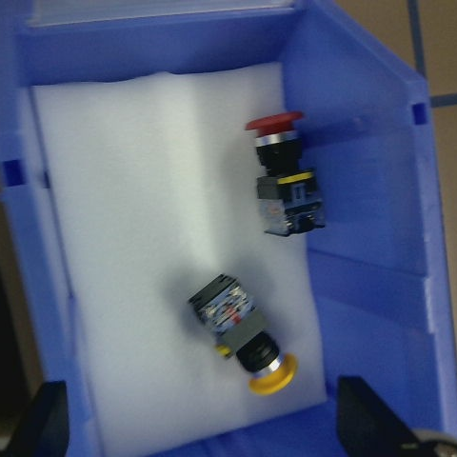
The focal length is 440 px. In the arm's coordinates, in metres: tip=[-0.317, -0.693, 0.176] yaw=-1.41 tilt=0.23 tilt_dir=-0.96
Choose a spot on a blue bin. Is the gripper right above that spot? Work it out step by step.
Blue bin: at (377, 259)
Where the gripper would land: (140, 312)
Error right in the image ≈ 0.129 m
Error up in the image ≈ 0.036 m
Image right, in the arm's axes = (cos(yaw), sin(yaw)) = (cos(-1.41), sin(-1.41)) = (0.160, -0.987)
Image up, in the arm's axes = (-sin(yaw), cos(yaw)) = (0.987, 0.160)
Move = error right × image right + error up × image up = 0.129 × (0.160, -0.987) + 0.036 × (0.987, 0.160) = (0.056, -0.122) m
Goal = tip + move = (-0.317, -0.693) + (0.056, -0.122) = (-0.261, -0.815) m
Distance to move = √(0.056² + (-0.122)²) = 0.134 m
Lined up (within 0.02 m)? 0.134 ≥ 0.02, so no
